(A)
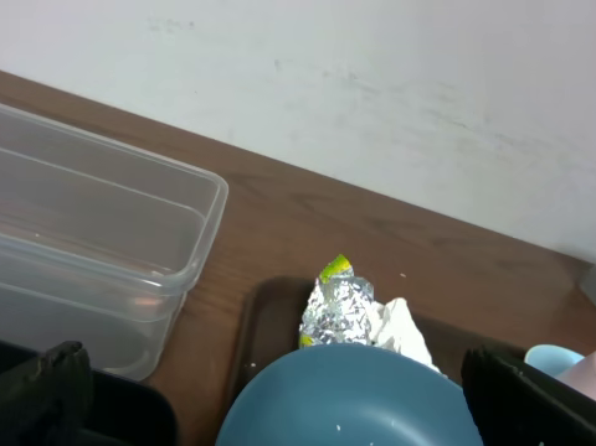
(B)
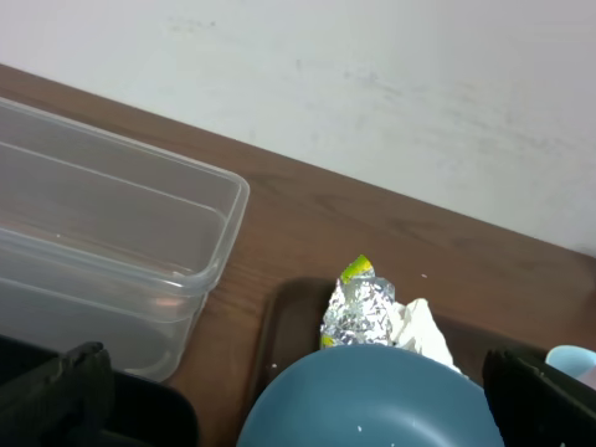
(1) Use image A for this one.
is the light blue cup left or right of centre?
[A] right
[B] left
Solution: [A]
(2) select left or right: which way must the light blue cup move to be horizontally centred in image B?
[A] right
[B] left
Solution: [B]
